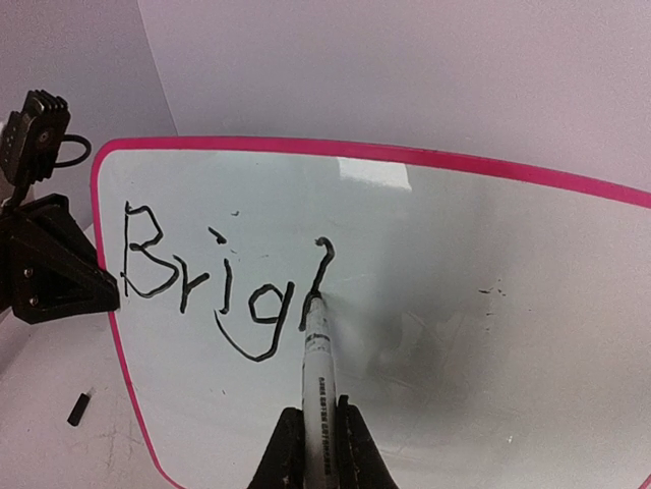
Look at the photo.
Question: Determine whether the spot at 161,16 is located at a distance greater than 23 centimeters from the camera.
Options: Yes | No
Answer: Yes

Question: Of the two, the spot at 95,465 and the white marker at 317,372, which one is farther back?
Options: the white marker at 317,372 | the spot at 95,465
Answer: the spot at 95,465

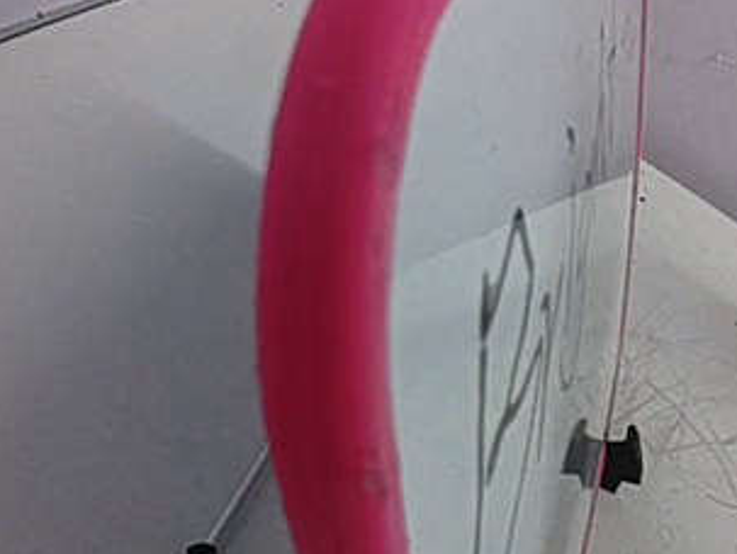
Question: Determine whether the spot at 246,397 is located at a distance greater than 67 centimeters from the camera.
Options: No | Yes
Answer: No

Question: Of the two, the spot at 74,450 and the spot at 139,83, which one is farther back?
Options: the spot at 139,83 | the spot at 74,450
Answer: the spot at 139,83

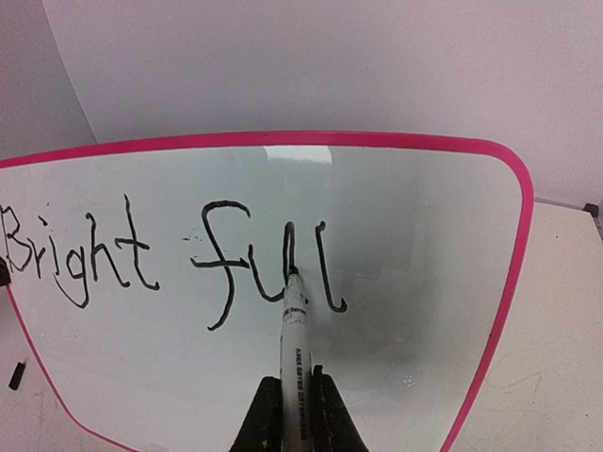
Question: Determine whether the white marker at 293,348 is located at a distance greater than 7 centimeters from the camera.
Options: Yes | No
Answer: Yes

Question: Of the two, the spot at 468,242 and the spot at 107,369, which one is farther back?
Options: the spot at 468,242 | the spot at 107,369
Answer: the spot at 107,369

